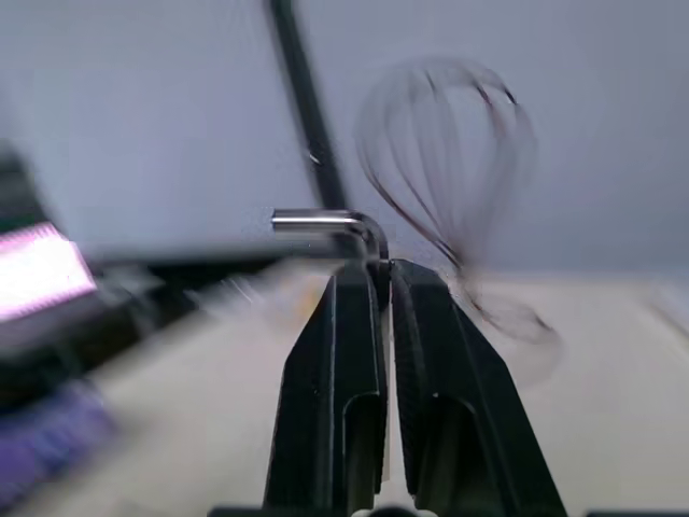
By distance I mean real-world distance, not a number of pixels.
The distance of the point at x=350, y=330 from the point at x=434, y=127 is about 71.3 cm.
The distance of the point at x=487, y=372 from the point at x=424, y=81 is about 71.6 cm.
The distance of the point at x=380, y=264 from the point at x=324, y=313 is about 2.7 cm.
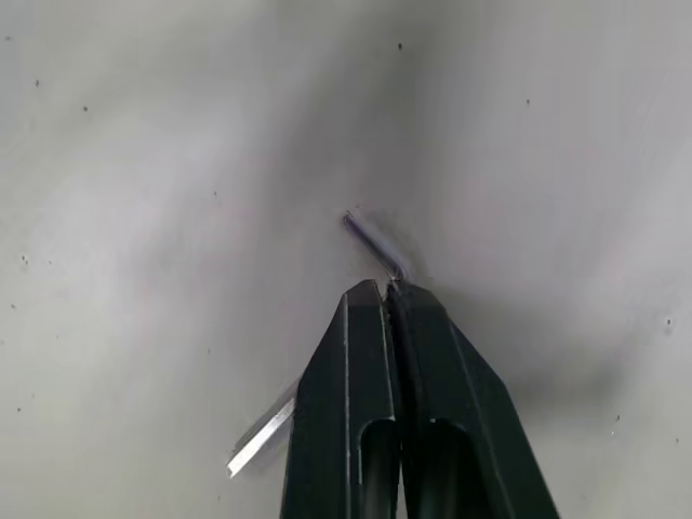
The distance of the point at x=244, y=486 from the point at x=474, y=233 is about 8.2 cm.
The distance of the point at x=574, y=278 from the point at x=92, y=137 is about 11.9 cm.
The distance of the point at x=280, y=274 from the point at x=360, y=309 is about 3.2 cm.
